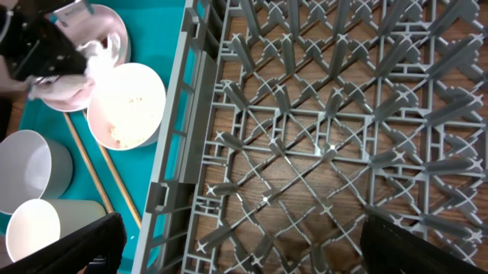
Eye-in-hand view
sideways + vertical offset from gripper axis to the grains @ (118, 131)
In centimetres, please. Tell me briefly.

Shift 17.9 cm left and 7.0 cm down.

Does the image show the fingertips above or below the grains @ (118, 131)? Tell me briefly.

The fingertips appear below the grains @ (118, 131) in the image.

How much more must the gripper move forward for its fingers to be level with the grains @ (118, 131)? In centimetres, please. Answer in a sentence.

Moving straight along its axis, the tool tip reaches the level of the grains @ (118, 131) after 25.2 cm.

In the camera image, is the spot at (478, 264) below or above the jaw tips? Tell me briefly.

The spot at (478, 264) appears below the jaw tips in the camera image.

